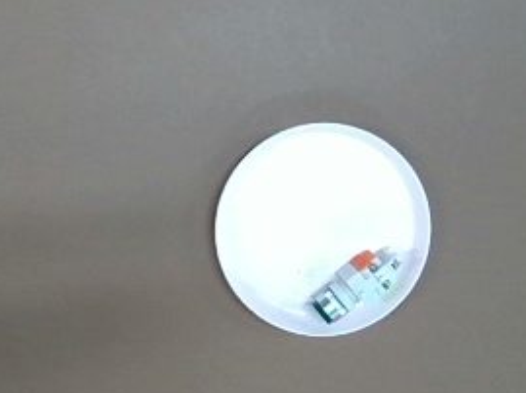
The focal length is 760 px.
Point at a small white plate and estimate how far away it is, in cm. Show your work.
Location: (323, 192)
Endpoints: (216, 229), (431, 229)
Apparent size = 431 - 216 = 215 px
Real size ≈ 18.4 cm
Depth = focal length · real size / apparent size = 760 · 18.4 / 215 = 65.0 cm
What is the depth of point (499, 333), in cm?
66.6
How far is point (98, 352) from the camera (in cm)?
67.4
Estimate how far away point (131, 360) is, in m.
0.673
